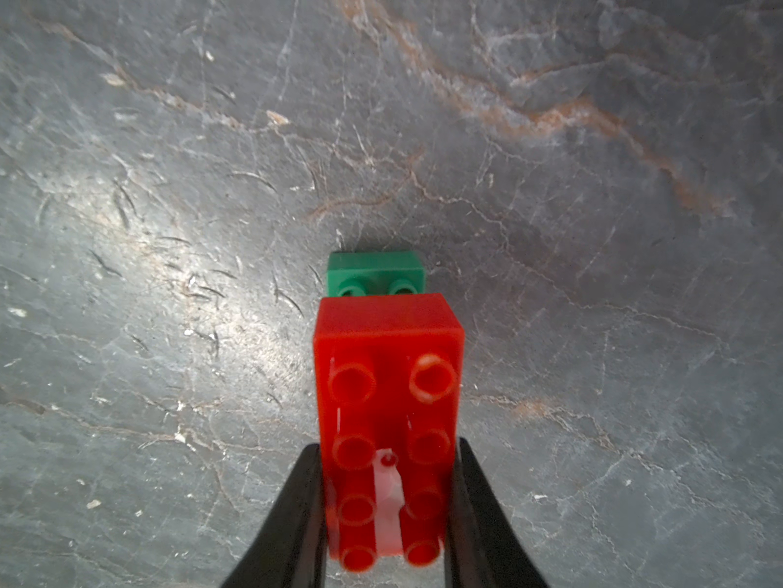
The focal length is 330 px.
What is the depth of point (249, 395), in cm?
13.6
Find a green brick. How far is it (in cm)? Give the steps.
Location: (360, 274)
Opposite edges: (327, 274), (424, 272)
Span in pixels = √((424 - 327)² + (274 - 272)²) = 97 px
Actual span ≈ 3.2 cm
Distance = focal length × actual span / span in pixels = 330 × 3.2 / 97 = 10.9 cm
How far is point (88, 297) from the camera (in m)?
0.117
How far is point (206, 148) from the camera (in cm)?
10.5
